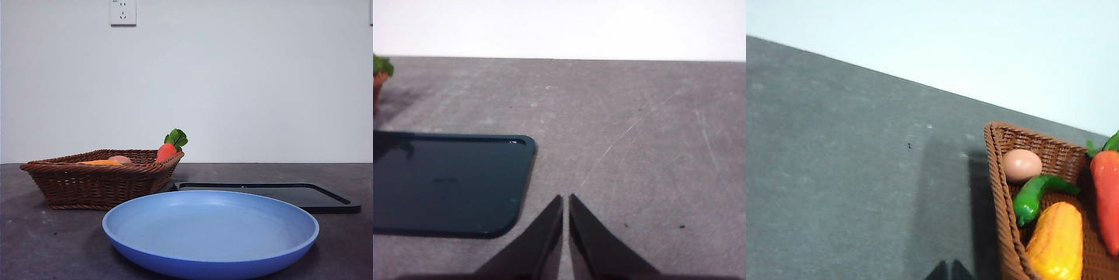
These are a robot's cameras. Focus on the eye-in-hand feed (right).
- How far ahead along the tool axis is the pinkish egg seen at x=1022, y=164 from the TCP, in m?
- 0.308 metres.
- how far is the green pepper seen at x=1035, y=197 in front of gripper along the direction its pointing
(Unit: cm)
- 24.1 centimetres.
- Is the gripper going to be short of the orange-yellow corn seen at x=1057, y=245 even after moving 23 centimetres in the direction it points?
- No.
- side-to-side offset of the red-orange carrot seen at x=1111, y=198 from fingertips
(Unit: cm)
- Right: 18.1 centimetres.
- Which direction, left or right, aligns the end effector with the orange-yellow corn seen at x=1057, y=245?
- Right.
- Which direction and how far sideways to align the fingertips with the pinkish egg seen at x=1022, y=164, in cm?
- Right: 8.5 centimetres.
